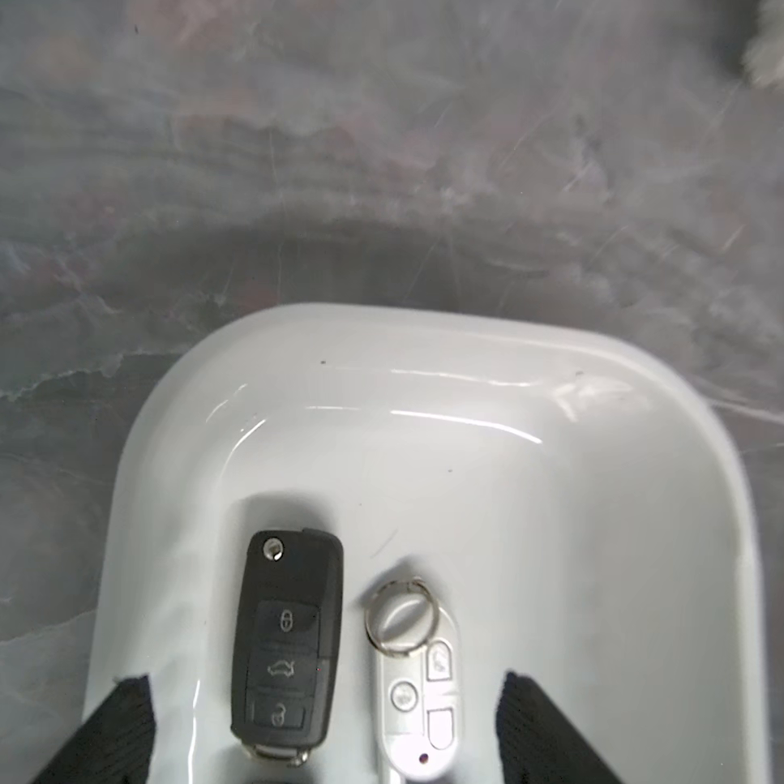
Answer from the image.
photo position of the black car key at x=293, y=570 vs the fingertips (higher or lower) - higher
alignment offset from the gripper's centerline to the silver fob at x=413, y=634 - right by 2.5 centimetres; down by 5.8 centimetres
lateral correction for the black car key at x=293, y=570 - left
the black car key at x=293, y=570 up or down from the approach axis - down
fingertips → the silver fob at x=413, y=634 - 9.1 centimetres
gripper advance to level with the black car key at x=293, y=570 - 6.7 centimetres
